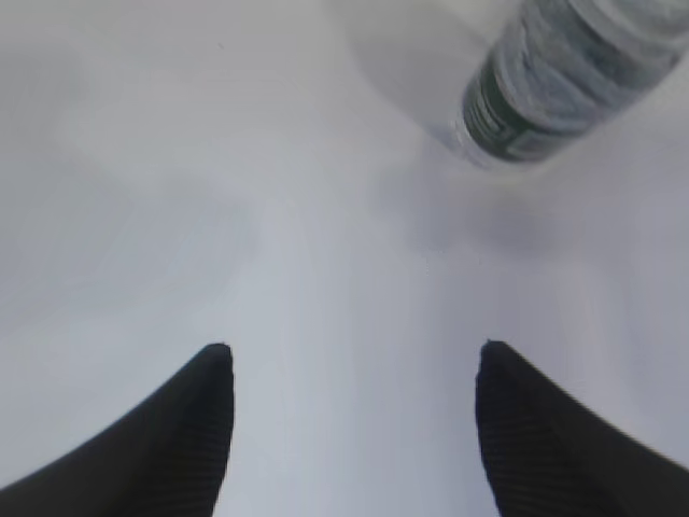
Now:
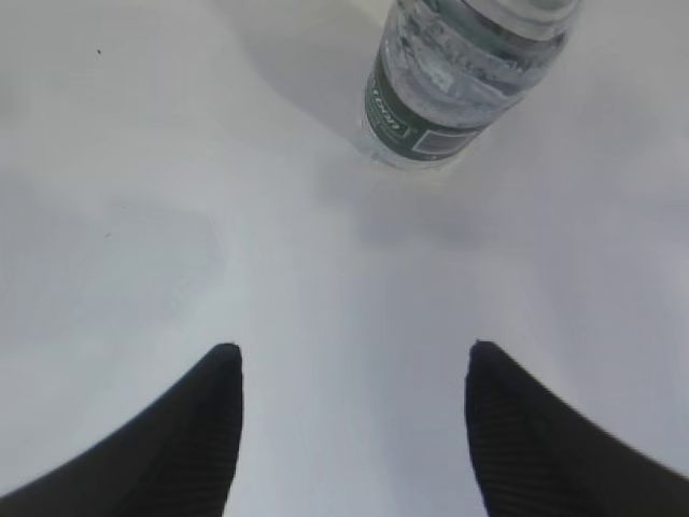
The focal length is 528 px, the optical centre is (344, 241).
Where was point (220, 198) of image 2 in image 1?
[316, 181]
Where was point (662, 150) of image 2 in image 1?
out of view
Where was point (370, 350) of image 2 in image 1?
[440, 337]
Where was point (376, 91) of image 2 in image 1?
[479, 92]
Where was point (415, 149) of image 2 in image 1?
[508, 149]
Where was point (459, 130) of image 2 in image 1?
[557, 134]
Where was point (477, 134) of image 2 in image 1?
[572, 140]
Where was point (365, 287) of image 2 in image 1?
[441, 277]
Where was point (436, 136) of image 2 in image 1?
[533, 137]
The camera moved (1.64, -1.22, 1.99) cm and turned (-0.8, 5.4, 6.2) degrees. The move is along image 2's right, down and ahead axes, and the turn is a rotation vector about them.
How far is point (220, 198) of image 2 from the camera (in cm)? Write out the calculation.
Match in image 1: (316, 181)
Lens distortion: small
Without the rotation = (316, 181) rotated by (0.8, -5.4, -6.2) degrees = (259, 179)
Disparity in x = 259 - 220 = 39 px
Pixels from centre = 259 - 344 = -85 px
Depth = (focal length * move right - pixels from centre * move ahead) / disparity = (528 * 1.64 - (-85) * 1.99) / 39 = (865.92 - (-169.15)) / 39 = 1035.07 / 39 = 26.5 cm
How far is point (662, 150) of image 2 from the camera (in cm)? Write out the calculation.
Match in image 1: out of view, so can't triangulate
Depth by eye ~ 29.0 cm
